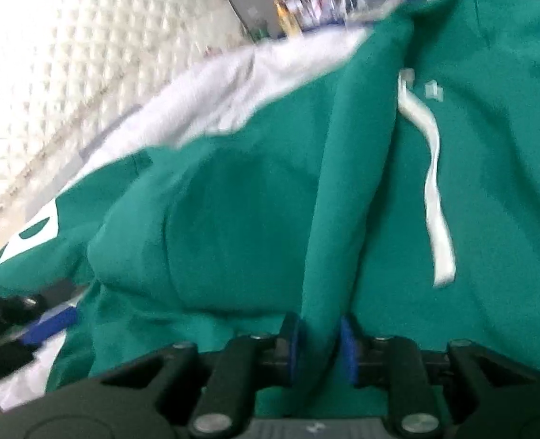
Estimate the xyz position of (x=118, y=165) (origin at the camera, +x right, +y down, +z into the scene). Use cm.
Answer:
(-22.4, -8.0, 47.9)

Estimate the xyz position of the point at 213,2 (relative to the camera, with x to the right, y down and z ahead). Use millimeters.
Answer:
(-202, -689, 954)

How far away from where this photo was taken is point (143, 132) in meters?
0.586

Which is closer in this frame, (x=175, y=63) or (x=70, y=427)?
(x=70, y=427)

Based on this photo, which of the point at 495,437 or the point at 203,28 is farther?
the point at 203,28

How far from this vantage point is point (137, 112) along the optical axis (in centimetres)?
63.2

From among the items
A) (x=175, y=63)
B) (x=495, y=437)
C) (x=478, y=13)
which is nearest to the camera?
(x=495, y=437)

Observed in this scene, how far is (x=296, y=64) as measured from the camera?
1.712 feet

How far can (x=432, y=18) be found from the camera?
0.954 ft

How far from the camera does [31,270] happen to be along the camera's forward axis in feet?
1.411

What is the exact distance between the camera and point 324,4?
112.3 cm

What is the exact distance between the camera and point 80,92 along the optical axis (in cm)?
80.2

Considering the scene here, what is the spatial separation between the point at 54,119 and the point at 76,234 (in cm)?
55.7

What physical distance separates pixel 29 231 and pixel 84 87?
48.8 centimetres

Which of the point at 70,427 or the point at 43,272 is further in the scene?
the point at 43,272

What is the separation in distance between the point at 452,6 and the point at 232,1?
963mm

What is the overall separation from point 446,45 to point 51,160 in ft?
3.009

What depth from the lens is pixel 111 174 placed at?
46.9 centimetres

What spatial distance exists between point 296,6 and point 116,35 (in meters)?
0.622

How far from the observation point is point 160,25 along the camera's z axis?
0.882m

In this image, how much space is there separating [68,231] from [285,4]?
1.030 meters

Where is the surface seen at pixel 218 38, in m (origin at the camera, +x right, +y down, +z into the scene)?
(-0.178, -0.574, 1.002)

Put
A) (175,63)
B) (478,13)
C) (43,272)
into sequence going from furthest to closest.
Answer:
(175,63)
(43,272)
(478,13)
